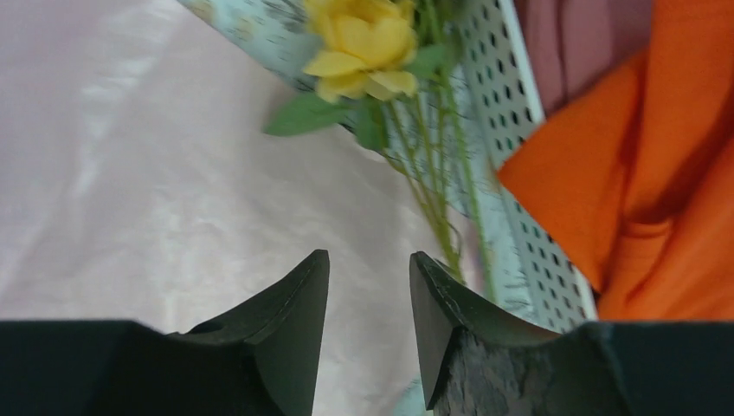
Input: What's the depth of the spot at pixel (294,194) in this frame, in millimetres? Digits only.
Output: 258
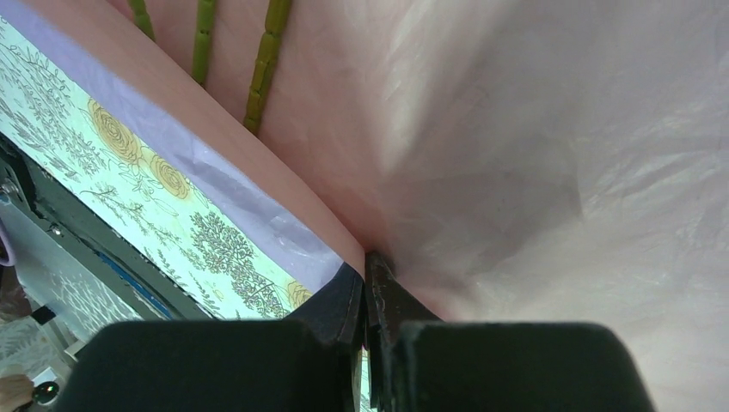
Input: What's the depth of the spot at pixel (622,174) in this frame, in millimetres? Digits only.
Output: 90
